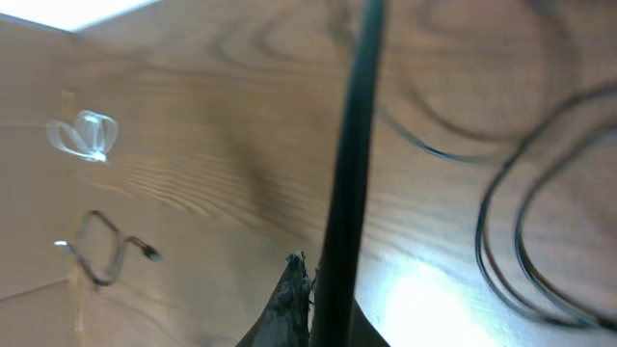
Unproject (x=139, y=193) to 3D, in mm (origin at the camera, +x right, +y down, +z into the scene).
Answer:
(-318, 41, 597)

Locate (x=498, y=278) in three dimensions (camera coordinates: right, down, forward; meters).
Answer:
(0.169, 0.093, 0.271)

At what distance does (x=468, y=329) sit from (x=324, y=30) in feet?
1.103

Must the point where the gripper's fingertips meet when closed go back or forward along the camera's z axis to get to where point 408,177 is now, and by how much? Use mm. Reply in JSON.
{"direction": "forward", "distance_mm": 214}

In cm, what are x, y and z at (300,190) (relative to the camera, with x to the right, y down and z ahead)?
(-0.6, 2.2, 38.3)

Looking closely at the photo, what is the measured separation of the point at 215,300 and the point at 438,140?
0.405 m

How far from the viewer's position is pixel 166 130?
20.89 inches

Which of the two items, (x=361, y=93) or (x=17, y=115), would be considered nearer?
(x=361, y=93)

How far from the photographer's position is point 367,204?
13.20 inches

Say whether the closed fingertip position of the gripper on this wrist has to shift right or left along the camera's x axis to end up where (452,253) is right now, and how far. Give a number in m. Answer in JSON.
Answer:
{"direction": "right", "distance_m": 0.138}

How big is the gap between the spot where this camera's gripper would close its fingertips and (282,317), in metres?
0.035

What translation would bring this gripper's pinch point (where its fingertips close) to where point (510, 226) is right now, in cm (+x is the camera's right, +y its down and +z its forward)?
(17.4, 1.2, 16.9)

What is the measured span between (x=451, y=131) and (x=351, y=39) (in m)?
0.142

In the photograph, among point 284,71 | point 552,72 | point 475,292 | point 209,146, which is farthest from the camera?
point 209,146

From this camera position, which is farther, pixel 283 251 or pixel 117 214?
pixel 117 214

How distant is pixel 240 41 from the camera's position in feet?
1.378

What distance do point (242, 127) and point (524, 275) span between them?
1.155 ft

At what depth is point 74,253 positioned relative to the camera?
796mm

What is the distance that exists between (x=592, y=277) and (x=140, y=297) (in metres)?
0.694

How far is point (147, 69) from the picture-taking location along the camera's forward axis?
0.549 meters

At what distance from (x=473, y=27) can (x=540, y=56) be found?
57 millimetres

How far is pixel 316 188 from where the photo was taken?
1.214ft

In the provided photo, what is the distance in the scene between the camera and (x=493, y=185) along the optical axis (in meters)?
0.269

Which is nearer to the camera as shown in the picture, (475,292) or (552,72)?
(552,72)

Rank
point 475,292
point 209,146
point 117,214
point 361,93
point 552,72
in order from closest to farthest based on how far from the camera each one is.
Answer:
point 552,72 → point 475,292 → point 361,93 → point 209,146 → point 117,214

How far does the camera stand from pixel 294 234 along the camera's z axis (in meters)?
0.393

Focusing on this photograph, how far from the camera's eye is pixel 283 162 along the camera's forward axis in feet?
1.294
